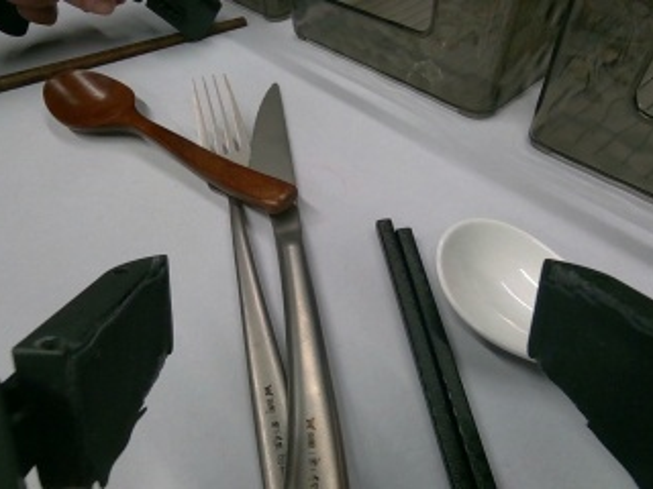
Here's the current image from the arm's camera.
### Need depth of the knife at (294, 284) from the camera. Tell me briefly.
157 mm.

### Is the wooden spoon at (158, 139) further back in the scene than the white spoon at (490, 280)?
Yes.

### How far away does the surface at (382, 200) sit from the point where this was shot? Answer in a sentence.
I'd say 186 mm.

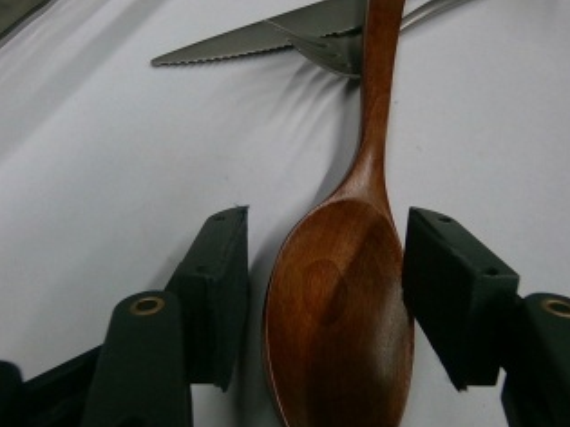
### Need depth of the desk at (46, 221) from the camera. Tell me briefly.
110 mm.

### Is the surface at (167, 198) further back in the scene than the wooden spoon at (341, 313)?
Yes.

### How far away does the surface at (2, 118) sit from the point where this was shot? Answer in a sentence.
I'd say 122 mm.

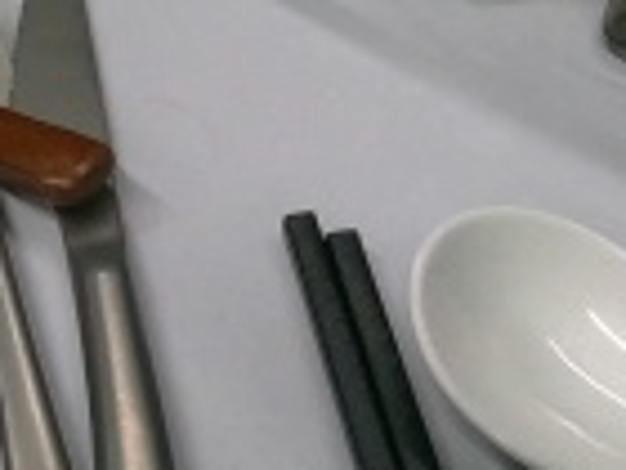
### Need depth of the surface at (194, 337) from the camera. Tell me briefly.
165 mm.

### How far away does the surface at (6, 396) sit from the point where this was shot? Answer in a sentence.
I'd say 153 mm.

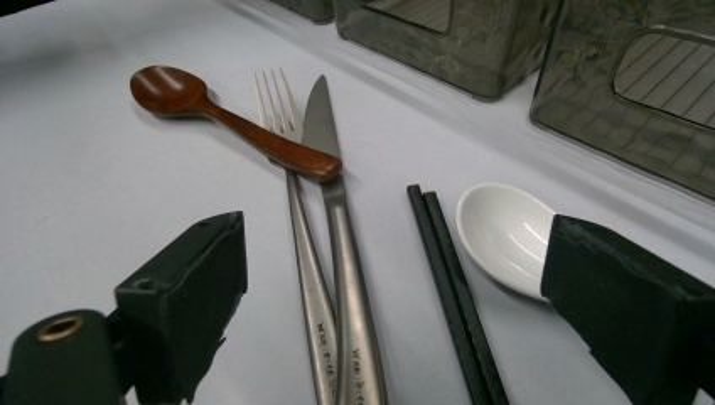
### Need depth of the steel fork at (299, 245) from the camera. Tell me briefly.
161 mm.

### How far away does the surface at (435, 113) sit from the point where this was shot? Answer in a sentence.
I'd say 214 mm.

